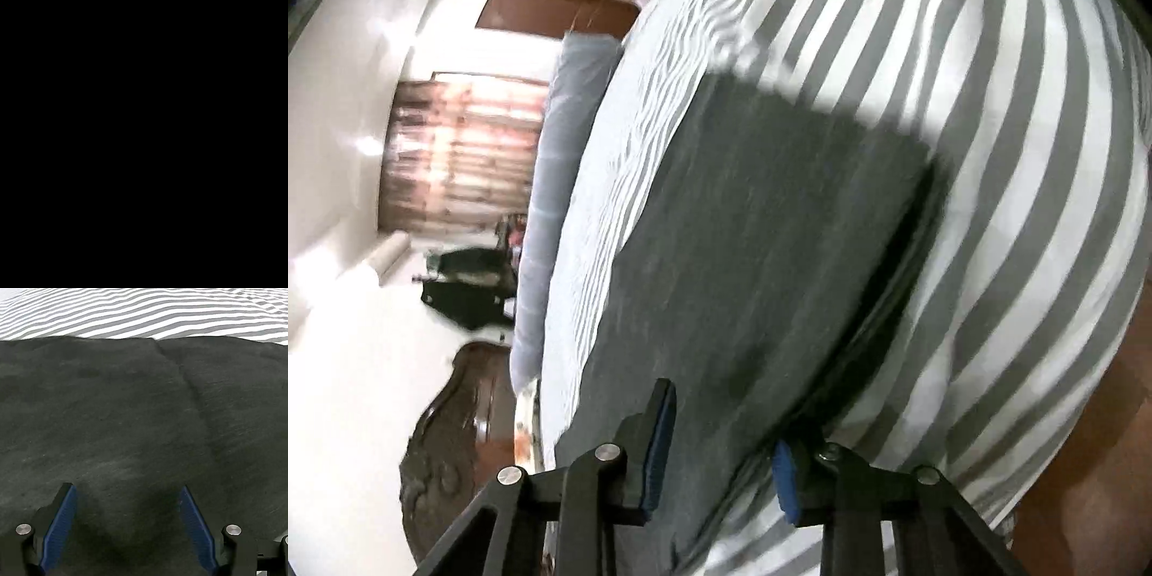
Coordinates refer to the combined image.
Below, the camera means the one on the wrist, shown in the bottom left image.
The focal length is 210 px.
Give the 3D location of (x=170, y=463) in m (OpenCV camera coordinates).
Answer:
(0.017, 0.020, 0.135)

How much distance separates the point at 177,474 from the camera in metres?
0.131

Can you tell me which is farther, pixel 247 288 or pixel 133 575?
pixel 247 288

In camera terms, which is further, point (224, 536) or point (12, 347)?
point (12, 347)

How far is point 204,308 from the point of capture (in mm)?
260

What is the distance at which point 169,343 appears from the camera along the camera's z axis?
0.658 ft

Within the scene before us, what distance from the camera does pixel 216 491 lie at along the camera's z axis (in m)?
0.127

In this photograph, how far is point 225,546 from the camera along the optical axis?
0.226ft

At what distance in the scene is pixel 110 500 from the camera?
121 mm

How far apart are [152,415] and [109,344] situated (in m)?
0.094

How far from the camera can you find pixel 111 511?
4.62 inches

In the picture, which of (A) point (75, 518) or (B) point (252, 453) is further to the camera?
(B) point (252, 453)

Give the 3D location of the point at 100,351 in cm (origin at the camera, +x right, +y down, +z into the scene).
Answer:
(-4.0, -7.7, 18.8)

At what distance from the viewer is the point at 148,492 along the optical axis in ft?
0.409

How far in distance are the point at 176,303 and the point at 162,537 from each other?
28.6 cm

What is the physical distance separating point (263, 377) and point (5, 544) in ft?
0.763

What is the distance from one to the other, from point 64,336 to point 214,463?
0.611 ft
